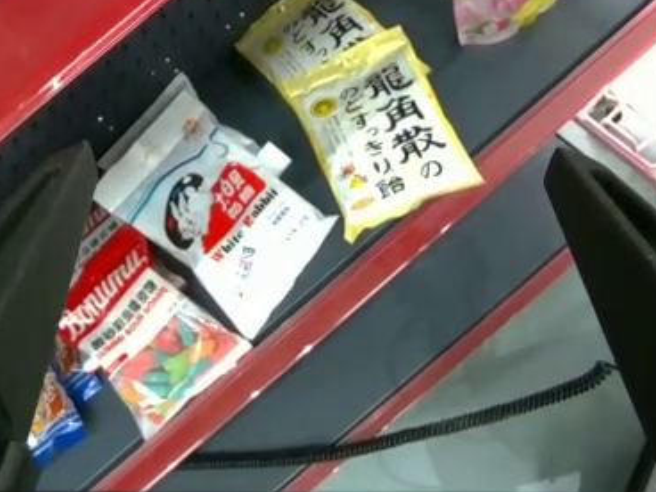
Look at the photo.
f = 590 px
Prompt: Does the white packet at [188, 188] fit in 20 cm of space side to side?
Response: yes

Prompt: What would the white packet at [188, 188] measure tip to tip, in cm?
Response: 21

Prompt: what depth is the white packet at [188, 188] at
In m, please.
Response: 0.57

